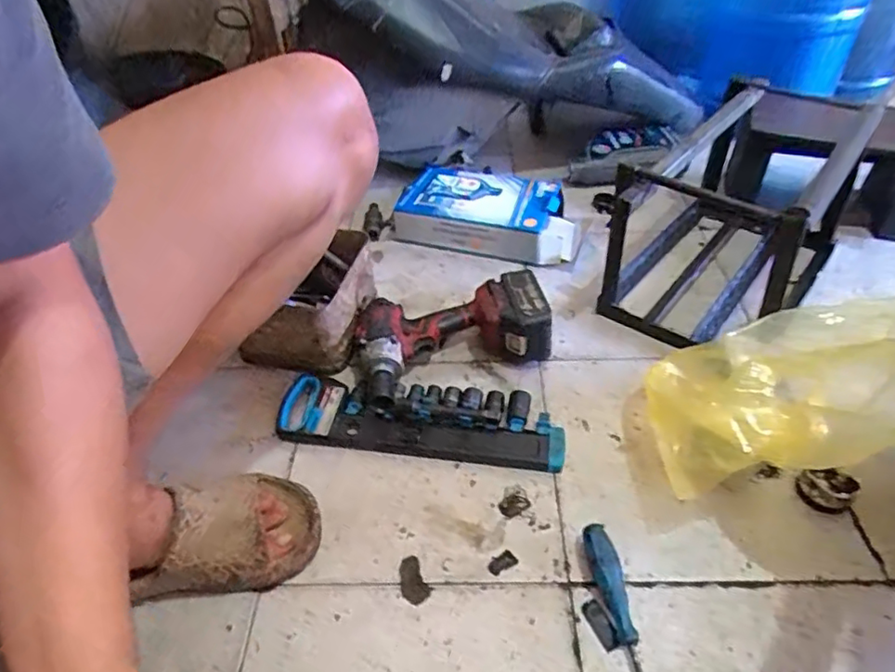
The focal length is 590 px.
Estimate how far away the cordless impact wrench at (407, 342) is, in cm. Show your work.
Edge pixels: (355, 360), (548, 301)
Physical size across the view ≈ 25.7 cm
Apparent size = sqrt((548 - 355)^2 + (360 - 301)^2) = 202 px
Depth = focal length * physical size / apparent size = 590 * 25.7 / 202 = 75.1 cm
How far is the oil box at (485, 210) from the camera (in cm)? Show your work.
Edge pixels: (395, 202), (580, 234)
Physical size across the view ≈ 30.2 cm
Apparent size = sqrt((580 - 395)^2 + (234 - 202)^2) = 188 px
Depth = focal length * physical size / apparent size = 590 * 30.2 / 188 = 94.8 cm
